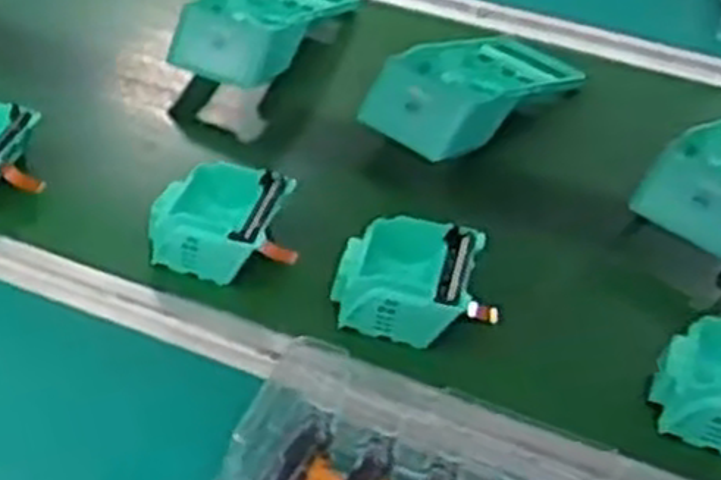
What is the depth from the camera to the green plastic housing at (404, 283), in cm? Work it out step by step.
Opposite edges: (333, 308), (496, 308)
Actual size across the view ≈ 10.0 cm
Size in the image = 496 - 333 = 163 px
Focal length ≈ 1100 px
Depth = focal length · actual size / size in the image = 1100 · 10.0 / 163 = 67.5 cm
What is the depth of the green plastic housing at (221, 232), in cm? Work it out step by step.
Opposite edges: (149, 253), (296, 254)
Actual size across the view ≈ 9.5 cm
Size in the image = √((296 - 149)² + (254 - 253)²) = 147 px
Depth = focal length · actual size / size in the image = 1100 · 9.5 / 147 = 71.1 cm
